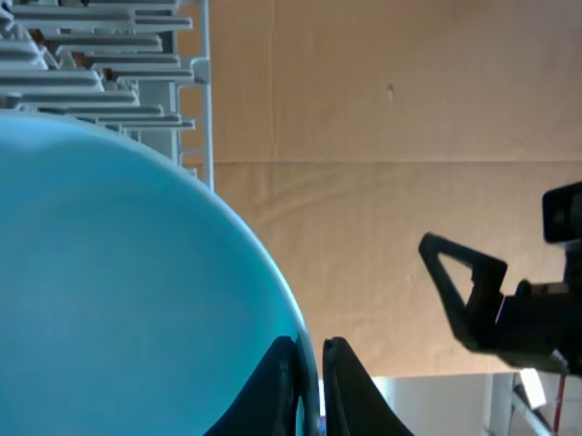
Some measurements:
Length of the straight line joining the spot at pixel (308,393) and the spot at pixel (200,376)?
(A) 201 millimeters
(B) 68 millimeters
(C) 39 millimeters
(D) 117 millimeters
B
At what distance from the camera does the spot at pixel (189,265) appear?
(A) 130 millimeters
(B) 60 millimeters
A
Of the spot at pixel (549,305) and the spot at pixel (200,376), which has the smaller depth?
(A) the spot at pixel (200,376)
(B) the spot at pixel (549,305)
A
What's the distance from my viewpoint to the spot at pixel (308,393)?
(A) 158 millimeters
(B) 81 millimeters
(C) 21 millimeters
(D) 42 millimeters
B
